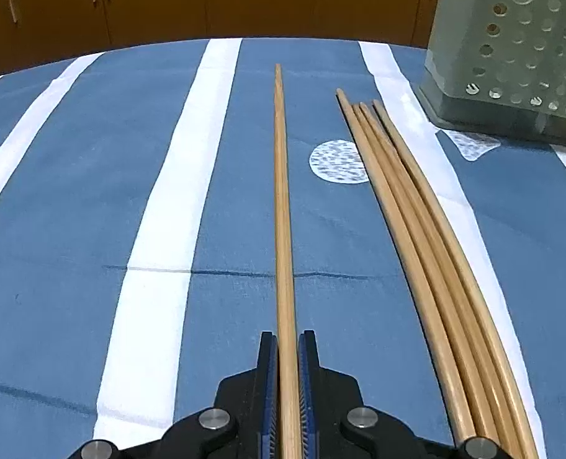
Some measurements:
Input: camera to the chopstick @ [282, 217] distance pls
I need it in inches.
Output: 6.6
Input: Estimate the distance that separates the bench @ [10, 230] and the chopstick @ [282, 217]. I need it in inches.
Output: 5.6
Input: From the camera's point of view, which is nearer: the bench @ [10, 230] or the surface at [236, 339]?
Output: surface at [236, 339]
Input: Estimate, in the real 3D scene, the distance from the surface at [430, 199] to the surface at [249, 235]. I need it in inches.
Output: 3.5
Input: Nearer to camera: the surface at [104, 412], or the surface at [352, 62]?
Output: surface at [104, 412]
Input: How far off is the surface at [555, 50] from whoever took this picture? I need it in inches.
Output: 7.1
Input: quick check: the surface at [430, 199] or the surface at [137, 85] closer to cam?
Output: surface at [430, 199]
